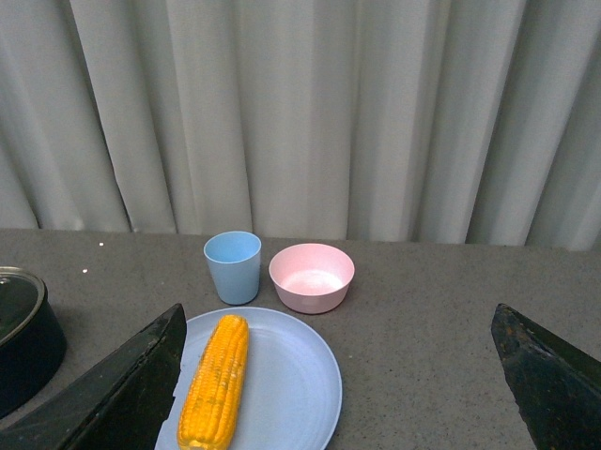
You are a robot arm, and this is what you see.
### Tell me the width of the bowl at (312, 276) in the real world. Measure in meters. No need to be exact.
0.12 m

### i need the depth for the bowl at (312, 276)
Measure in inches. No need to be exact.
23 in

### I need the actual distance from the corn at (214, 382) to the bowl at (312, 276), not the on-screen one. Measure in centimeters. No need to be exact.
25 cm

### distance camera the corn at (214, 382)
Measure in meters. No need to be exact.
0.36 m

